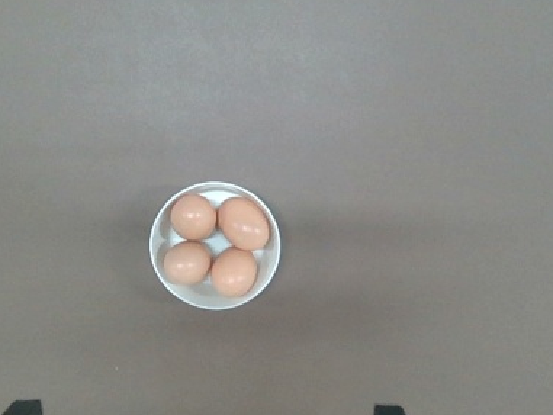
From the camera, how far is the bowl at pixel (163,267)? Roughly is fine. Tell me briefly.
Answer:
Relative to the camera, the bowl at pixel (163,267) sits at a depth of 52cm.
